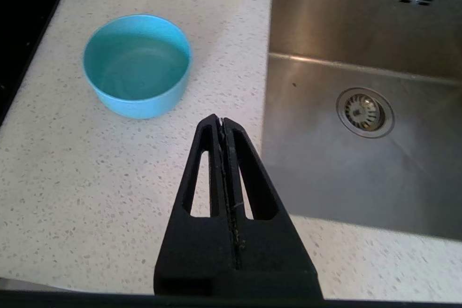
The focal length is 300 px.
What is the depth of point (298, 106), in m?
0.53
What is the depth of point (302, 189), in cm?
46.2
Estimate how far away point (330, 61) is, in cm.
56.9
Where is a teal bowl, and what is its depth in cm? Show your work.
Location: (137, 58)
Endpoints: (125, 116), (146, 14)
Span in pixels = √((146 − 125)² + (116 − 14)²) = 104 px
Physical span ≈ 12.0 cm
Depth = focal length × physical span ÷ span in pixels = 300 × 12.0 ÷ 104 = 34.6 cm
